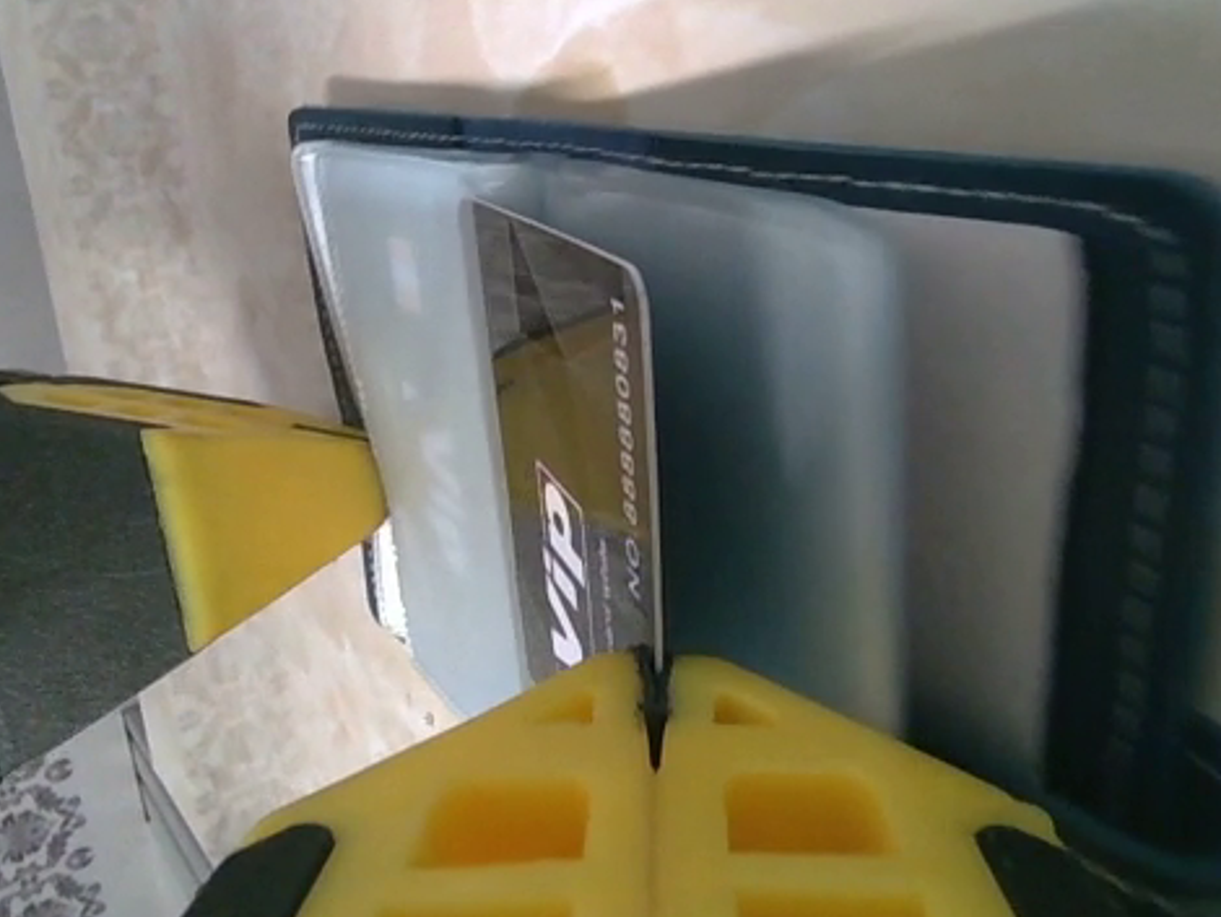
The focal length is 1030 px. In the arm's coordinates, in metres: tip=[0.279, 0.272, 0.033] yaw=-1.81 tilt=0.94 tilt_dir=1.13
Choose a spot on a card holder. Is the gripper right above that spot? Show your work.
Card holder: pixel (1079, 718)
Going straight down, the gripper lands at: (772, 659)
Offset right in the picture ≈ 0.028 m
Offset up in the picture ≈ 0.007 m (measured in the arm's xy plane; from this camera angle, the point appears below the landing spot)
Picture right, in the arm's axes = (cos(yaw), sin(yaw)) = (cos(-1.81), sin(-1.81)) = (-0.237, -0.972)
Picture up, in the arm's axes = (-sin(yaw), cos(yaw)) = (0.972, -0.237)
Move = offset right * picture right + offset up * picture up = 0.028 * (-0.237, -0.972) + 0.007 * (0.972, -0.237) = (0.000, -0.029) m
Goal = tip + move = (0.279, 0.272) + (0.000, -0.029) = (0.279, 0.243) m
Length of the move = sqrt(0.000^2 + (-0.029)^2) = 0.029 m
Lined up (within 0.02 m)? 0.029 >= 0.02, so no
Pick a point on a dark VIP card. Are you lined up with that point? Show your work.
Dark VIP card: pixel (565, 305)
Going straight down, the gripper lands at: (772, 659)
Offset right in the picture ≈ -0.025 m
Offset up in the picture ≈ 0.032 m
Picture right, in the arm's axes = (cos(yaw), sin(yaw)) = (cos(-1.81), sin(-1.81)) = (-0.237, -0.972)
Picture up, in the arm's axes = (-sin(yaw), cos(yaw)) = (0.972, -0.237)
Move = offset right * picture right + offset up * picture up = -0.025 * (-0.237, -0.972) + 0.032 * (0.972, -0.237) = (0.037, 0.017) m
Goal = tip + move = (0.279, 0.272) + (0.037, 0.017) = (0.316, 0.289) m
Length of the move = sqrt(0.037^2 + 0.017^2) = 0.041 m
Lined up (within 0.02 m)? 0.041 >= 0.02, so no
